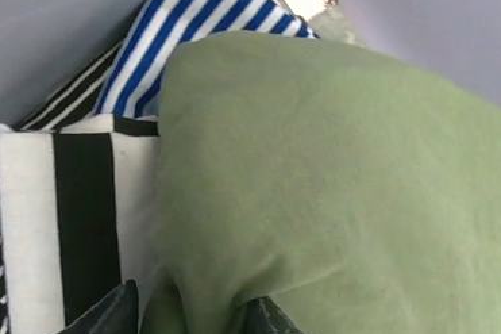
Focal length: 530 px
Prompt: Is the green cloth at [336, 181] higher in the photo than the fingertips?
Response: Yes

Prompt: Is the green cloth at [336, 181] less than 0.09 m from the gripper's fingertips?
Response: Yes

